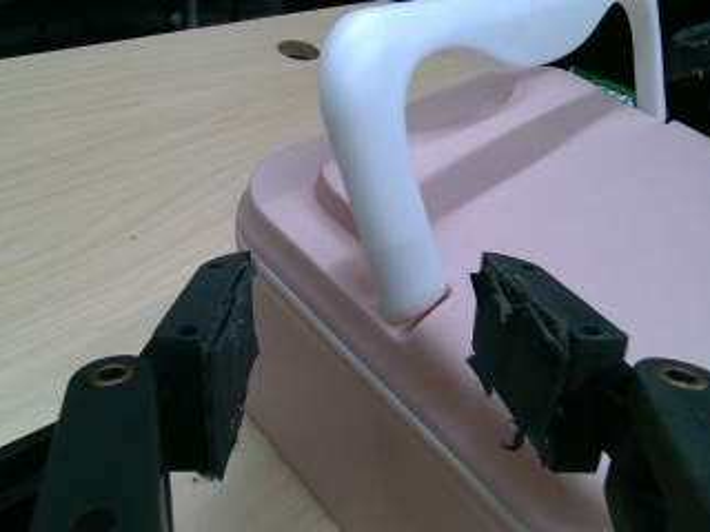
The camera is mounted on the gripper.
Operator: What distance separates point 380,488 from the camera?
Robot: Around 17.8 cm
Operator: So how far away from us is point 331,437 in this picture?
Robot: Around 18.9 cm
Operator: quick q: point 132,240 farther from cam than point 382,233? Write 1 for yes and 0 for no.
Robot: 1
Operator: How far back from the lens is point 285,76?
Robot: Around 50.2 cm
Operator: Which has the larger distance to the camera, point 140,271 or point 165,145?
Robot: Point 165,145
